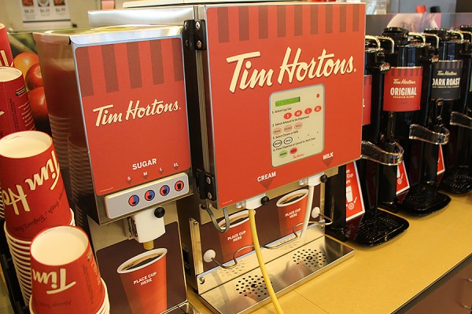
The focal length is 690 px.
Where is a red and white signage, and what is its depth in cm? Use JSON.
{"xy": [293, 74], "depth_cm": 143.3}
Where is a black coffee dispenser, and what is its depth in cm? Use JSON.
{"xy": [367, 166], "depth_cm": 189.2}
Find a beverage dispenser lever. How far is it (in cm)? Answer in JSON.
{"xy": [429, 134], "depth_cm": 189.7}
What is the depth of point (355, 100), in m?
1.577
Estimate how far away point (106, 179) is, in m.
1.284
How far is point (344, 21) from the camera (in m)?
1.506
